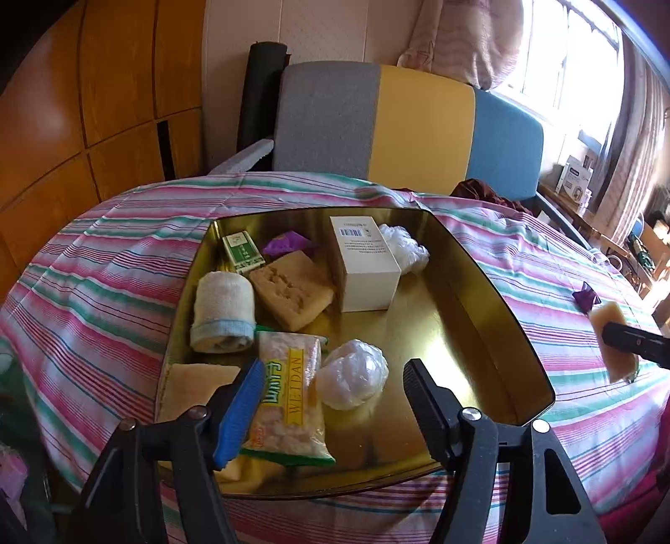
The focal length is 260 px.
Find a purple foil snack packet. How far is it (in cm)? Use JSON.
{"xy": [289, 242], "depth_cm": 26.3}
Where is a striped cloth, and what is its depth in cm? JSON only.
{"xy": [117, 309], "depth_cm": 23.0}
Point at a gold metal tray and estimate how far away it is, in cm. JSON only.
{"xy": [447, 316], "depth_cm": 25.1}
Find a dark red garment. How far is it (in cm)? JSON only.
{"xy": [473, 189], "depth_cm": 62.4}
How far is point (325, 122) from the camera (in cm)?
80.1
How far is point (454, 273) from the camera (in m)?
0.273
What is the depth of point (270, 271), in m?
0.237
